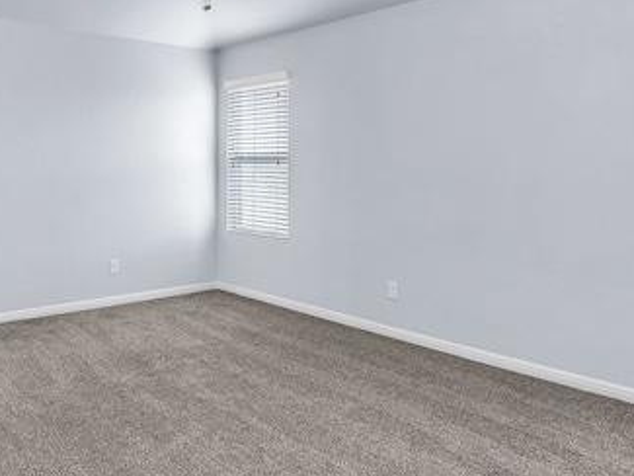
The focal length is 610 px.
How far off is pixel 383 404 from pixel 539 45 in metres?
2.25

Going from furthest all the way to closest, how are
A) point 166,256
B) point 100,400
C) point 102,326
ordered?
point 166,256 → point 102,326 → point 100,400

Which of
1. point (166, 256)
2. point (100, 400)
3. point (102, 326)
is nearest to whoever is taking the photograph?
point (100, 400)

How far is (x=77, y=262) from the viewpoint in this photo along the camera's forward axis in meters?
4.98

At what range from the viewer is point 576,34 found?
3.55 meters

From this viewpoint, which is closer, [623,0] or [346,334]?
[623,0]

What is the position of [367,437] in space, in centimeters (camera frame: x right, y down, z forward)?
(21, 90, 293)

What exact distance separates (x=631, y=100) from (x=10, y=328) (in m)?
4.30

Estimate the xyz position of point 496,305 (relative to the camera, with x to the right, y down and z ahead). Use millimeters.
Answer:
(1089, 401, 4053)

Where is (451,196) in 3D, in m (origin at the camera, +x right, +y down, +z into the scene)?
(0.87, -0.29, 4.21)

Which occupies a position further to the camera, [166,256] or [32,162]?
[166,256]

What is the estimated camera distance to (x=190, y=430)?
290cm

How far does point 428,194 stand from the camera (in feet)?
14.2

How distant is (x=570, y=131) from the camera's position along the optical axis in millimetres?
3642

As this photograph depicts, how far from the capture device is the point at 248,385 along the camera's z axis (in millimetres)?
3515

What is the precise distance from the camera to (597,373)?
367 cm

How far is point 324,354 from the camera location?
4153mm

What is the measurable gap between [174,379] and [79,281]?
1936 mm

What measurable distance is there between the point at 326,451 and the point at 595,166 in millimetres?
2143

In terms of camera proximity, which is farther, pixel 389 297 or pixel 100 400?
pixel 389 297

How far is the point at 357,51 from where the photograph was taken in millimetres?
4635

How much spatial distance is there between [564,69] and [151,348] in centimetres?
309

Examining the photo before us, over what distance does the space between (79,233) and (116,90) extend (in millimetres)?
1278
